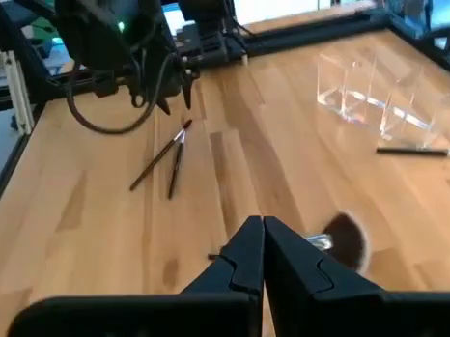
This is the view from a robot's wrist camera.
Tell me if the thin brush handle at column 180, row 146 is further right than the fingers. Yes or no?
No.

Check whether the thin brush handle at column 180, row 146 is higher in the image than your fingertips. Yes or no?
Yes.

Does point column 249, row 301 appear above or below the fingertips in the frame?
Point column 249, row 301 appears below the fingertips in the frame.

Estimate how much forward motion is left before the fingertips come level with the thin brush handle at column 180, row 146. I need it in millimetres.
The remaining forward travel before the fingers are even with the thin brush handle at column 180, row 146 is 360 millimetres.

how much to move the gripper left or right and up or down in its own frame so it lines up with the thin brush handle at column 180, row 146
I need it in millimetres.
Aligning the claw with the thin brush handle at column 180, row 146 in the gripper's own frame takes 96 millimetres left and 71 millimetres down.

